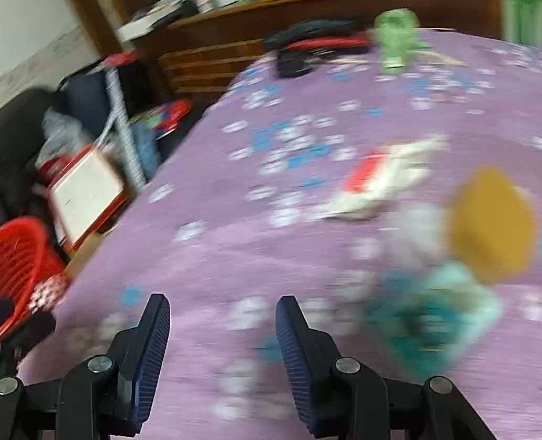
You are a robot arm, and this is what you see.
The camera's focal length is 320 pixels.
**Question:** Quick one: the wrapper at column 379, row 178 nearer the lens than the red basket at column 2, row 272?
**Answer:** Yes

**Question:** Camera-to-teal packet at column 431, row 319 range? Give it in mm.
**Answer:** The depth at the teal packet at column 431, row 319 is 172 mm.

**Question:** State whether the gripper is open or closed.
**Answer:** It is open.

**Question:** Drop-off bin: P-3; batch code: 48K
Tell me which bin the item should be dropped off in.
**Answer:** Bin P-3

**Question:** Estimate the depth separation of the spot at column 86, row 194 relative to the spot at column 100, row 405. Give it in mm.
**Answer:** Measured from the camera, the spot at column 86, row 194 sits behind the spot at column 100, row 405 by 721 mm.

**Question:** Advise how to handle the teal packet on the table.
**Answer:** Grip it gently by its edges so that it isn't crushed or torn.

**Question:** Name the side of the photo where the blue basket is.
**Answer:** The left, but it's red.

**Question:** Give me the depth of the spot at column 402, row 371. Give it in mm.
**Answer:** The camera is separated from the spot at column 402, row 371 by 164 mm.

